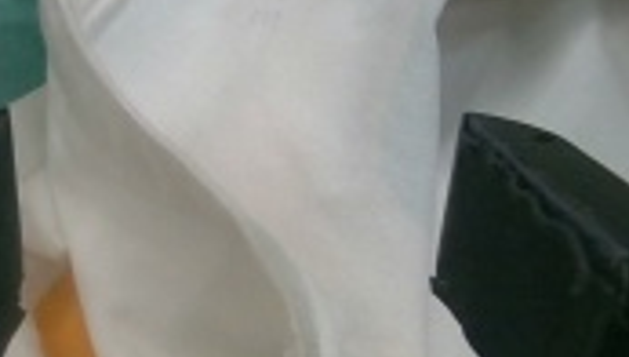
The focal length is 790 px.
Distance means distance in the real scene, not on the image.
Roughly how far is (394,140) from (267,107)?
0.113 ft

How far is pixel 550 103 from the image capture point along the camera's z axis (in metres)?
0.262

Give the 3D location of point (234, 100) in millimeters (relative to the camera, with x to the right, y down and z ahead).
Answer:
(-22, -21, 216)

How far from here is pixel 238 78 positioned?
22.2 cm

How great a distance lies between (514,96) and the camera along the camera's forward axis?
0.259m

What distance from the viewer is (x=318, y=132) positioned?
0.203 metres

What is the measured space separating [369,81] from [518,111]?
0.071 metres

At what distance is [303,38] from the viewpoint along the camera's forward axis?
21.5 centimetres

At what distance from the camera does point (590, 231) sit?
0.288 feet

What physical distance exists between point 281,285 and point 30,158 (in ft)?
0.293

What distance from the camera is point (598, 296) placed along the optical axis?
0.086m

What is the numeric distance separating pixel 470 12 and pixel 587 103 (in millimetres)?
46

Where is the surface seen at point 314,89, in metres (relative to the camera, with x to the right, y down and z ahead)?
(-0.001, -0.023, 0.208)

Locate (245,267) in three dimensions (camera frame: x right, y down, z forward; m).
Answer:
(-0.013, 0.016, 0.142)

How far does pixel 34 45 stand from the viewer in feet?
0.651

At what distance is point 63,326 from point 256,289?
64 mm

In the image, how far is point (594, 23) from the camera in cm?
28.1

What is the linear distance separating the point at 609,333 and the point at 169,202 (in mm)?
89
